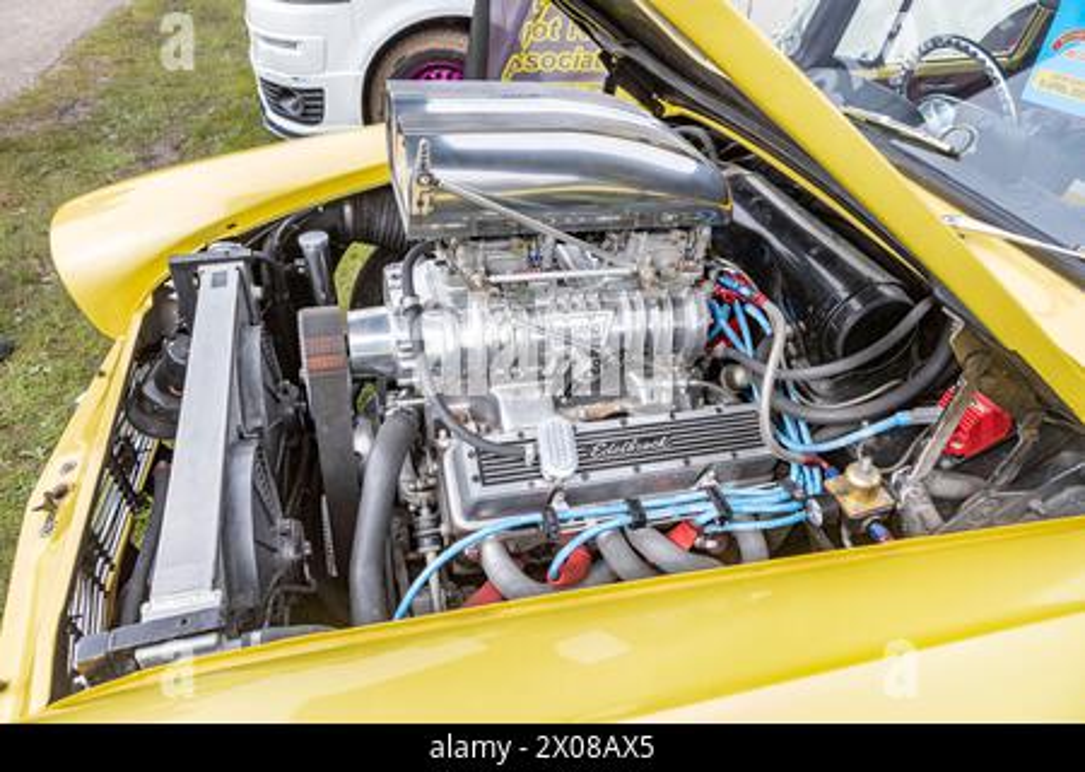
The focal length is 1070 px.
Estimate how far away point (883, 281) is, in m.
1.617
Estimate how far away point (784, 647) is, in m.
1.195
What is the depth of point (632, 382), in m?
1.719
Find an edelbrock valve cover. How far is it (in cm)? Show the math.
Pixel: (608, 461)
Endpoints: (444, 490), (760, 437)
Size in pixels = sqrt((760 - 444)^2 + (490 - 437)^2) = 320 px
True size: about 48.6 cm
Depth = focal length * true size / size in pixels = 1070 * 48.6 / 320 = 162.5 cm
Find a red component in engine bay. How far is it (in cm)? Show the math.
Pixel: (977, 425)
Endpoints: (943, 452), (1001, 408)
Size in pixels = sqrt((1001 - 943)^2 + (452 - 408)^2) = 73 px
True size: about 10.3 cm
Depth = focal length * true size / size in pixels = 1070 * 10.3 / 73 = 151.0 cm
